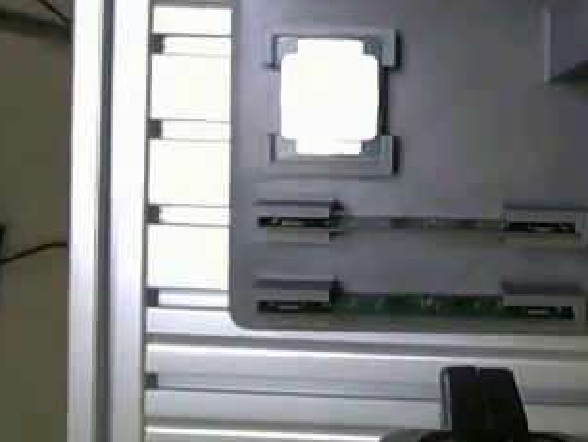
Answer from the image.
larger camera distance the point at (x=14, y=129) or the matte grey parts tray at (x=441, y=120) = point at (x=14, y=129)
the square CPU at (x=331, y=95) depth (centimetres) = 32.6
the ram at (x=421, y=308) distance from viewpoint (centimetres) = 34.0
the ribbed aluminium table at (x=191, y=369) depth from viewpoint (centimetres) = 37.5
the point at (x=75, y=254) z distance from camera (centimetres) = 37.9
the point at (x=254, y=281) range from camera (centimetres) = 35.5
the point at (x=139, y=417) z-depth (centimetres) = 38.2
